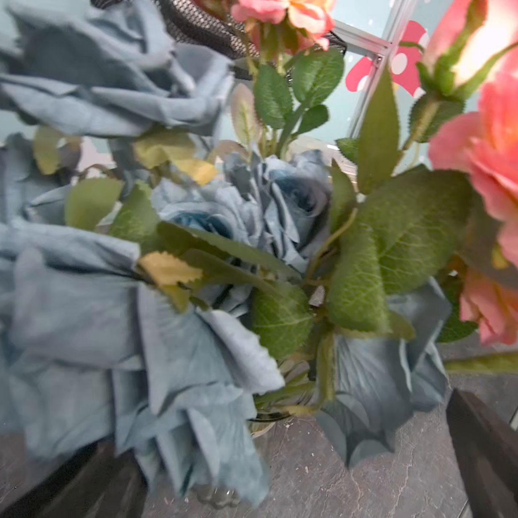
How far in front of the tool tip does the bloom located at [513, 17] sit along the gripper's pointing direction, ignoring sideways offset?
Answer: 117mm.
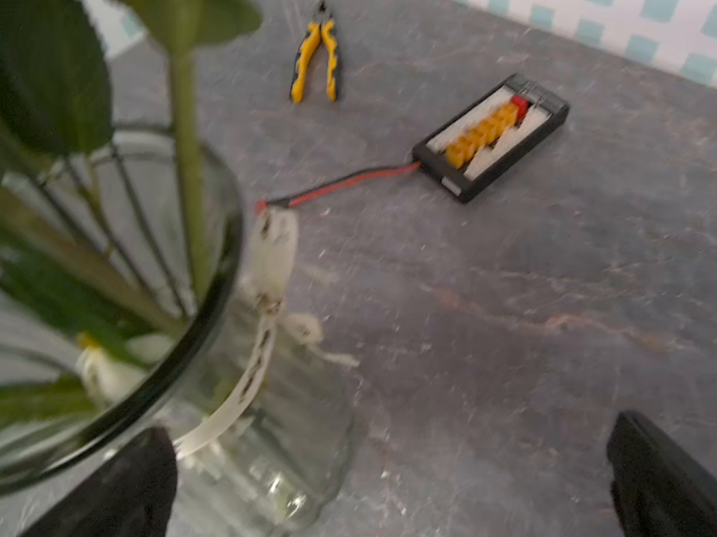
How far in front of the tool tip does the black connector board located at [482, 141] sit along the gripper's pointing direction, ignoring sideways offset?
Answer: 318mm.
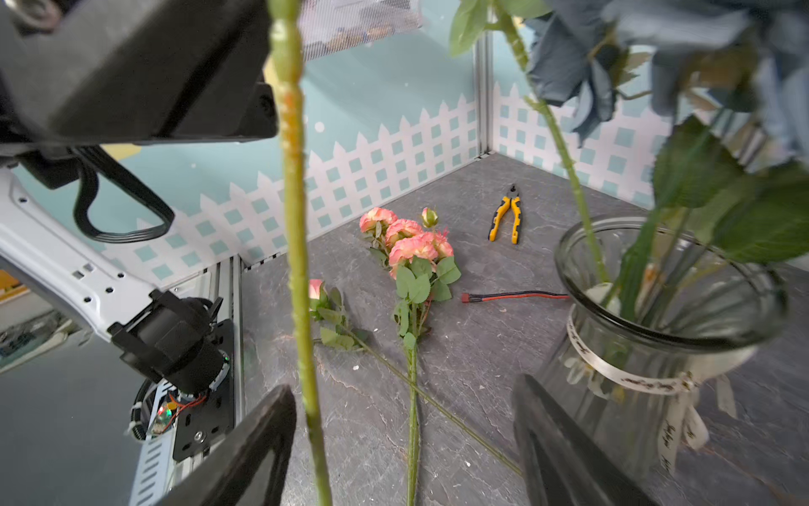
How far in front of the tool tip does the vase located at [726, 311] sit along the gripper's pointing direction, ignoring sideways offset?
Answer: 54mm.
